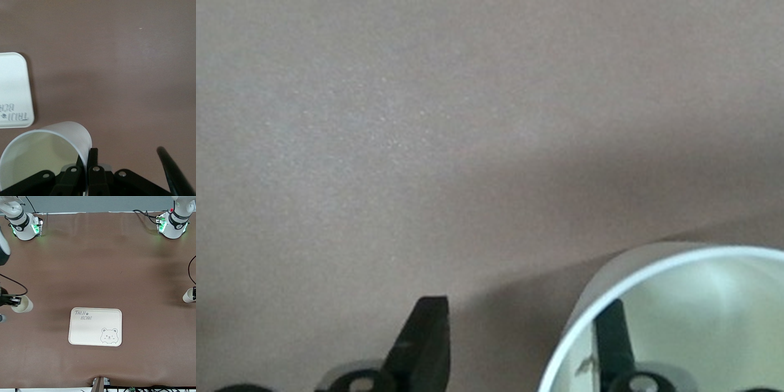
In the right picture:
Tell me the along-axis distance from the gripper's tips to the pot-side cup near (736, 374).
about 0.028 meters

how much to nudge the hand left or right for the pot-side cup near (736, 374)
0.064 meters to the right

